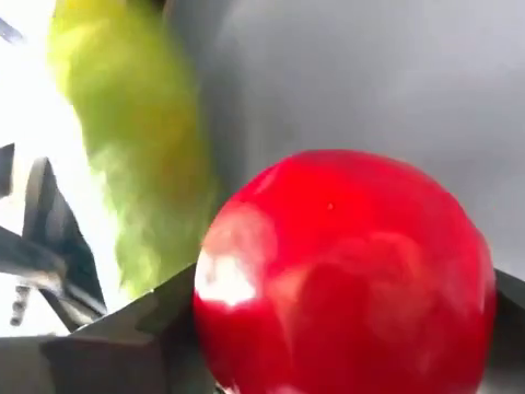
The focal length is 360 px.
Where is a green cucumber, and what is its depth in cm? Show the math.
Position in the image: (138, 143)
Edges: (86, 151), (199, 115)
Apparent size = √((199 − 86)² + (151 − 115)²) = 119 px
Physical size ≈ 3.4 cm
Depth = focal length × physical size ÷ apparent size = 360 × 3.4 ÷ 119 = 10.3 cm
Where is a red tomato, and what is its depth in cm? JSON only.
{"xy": [343, 275], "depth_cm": 5.9}
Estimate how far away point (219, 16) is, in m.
0.110
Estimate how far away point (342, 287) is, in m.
0.059
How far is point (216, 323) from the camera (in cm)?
6.8
